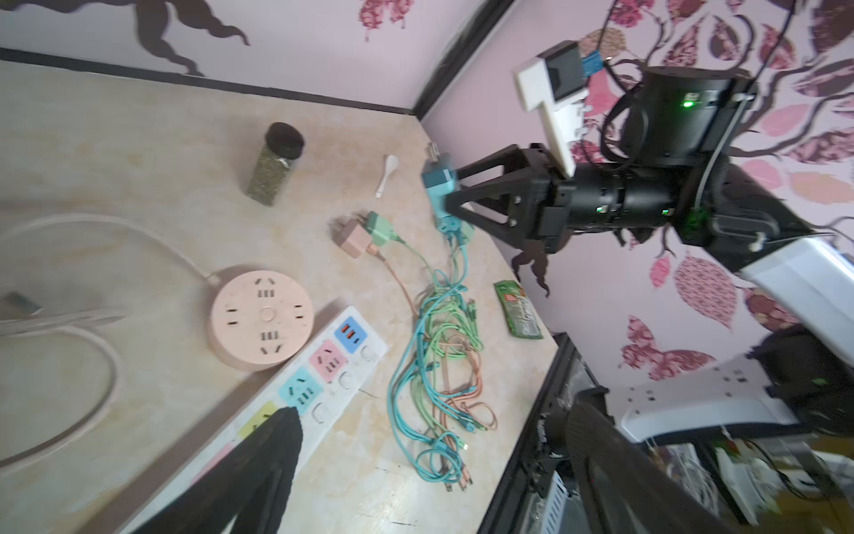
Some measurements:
1. Pulling the spice jar to centre it in the picture: is the trailing edge its left or right side?
Left.
2. Which side edge of the image is the spice jar not close to, right or left?
Right.
